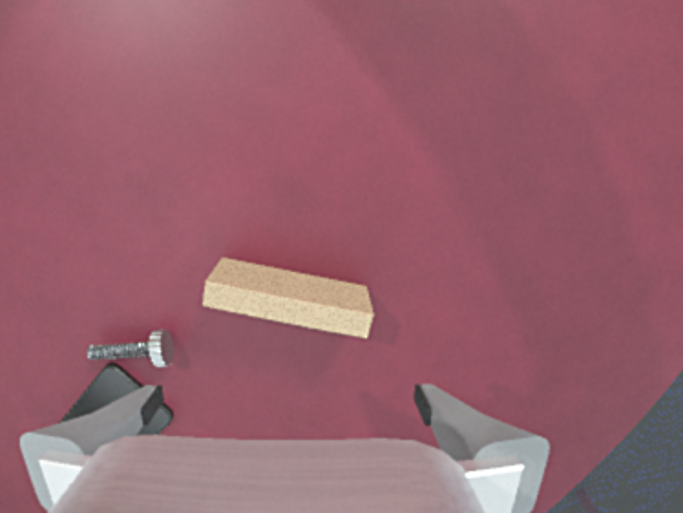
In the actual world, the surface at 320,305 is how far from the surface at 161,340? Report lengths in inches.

5.1

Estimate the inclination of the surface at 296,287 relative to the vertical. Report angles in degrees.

0

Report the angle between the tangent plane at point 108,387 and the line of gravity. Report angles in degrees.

90

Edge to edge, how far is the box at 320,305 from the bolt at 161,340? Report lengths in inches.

2.3

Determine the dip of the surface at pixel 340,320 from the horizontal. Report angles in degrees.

1

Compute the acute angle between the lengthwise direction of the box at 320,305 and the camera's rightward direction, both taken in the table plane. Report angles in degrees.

13

